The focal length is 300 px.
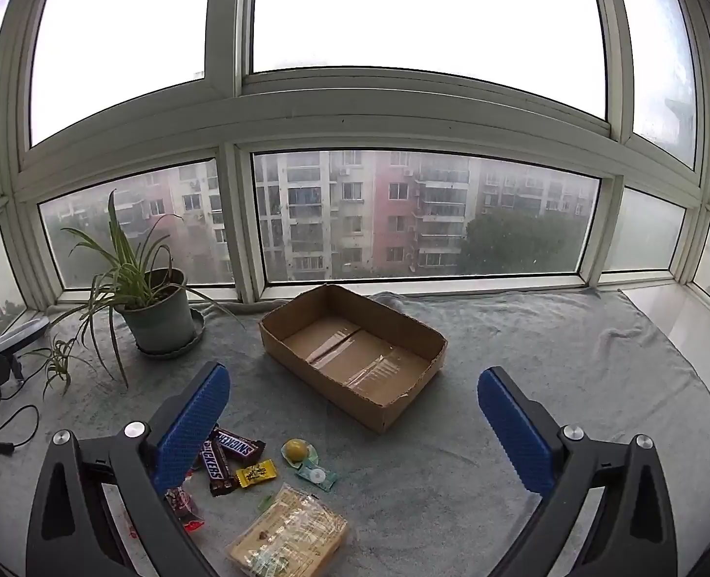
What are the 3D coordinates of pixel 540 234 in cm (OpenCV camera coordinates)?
(45.1, -13.0, 62.3)

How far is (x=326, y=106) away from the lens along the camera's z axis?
409mm

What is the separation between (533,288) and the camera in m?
0.648

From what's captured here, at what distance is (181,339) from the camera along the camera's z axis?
1.533 feet

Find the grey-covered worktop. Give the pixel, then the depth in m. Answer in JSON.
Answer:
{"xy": [521, 344], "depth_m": 0.493}

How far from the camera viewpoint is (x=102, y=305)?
337 millimetres

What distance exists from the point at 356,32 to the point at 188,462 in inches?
24.22

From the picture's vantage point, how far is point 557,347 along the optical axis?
0.477 m

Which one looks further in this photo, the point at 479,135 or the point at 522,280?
the point at 522,280

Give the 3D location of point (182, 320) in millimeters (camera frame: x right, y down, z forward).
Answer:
(-302, 58, 463)

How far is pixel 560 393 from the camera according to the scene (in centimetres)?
38.2

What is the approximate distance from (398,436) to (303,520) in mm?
169

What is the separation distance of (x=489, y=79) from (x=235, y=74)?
1.568 ft

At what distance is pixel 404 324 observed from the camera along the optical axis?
1.563ft

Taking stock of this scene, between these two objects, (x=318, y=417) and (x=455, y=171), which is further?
(x=455, y=171)

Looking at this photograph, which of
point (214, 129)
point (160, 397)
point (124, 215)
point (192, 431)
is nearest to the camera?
point (192, 431)

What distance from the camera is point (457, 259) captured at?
642 mm

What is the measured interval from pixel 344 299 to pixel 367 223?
16.1cm
